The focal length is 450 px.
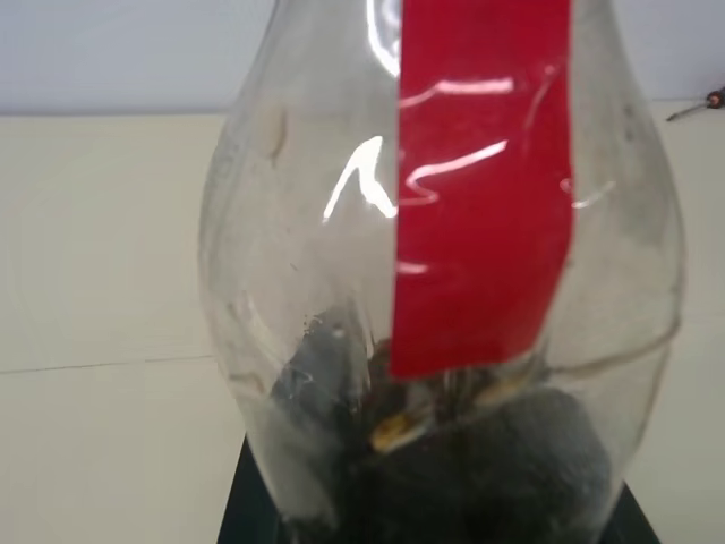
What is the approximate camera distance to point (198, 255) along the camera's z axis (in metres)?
0.28

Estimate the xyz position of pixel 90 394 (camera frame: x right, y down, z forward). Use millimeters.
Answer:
(-122, 55, 196)

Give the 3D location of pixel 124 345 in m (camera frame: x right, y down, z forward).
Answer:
(-0.120, 0.037, 0.222)

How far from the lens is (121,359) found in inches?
8.42

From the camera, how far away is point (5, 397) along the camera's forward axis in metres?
0.20

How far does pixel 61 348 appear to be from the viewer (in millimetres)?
221

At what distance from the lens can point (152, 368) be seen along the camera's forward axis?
20.8cm

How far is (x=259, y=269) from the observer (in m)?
0.25

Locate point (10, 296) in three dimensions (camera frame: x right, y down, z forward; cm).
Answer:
(-20.7, 1.5, 25.9)

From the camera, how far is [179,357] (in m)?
0.21

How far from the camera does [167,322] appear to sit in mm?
236

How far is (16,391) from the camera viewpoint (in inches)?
7.84

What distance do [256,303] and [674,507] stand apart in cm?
19.2
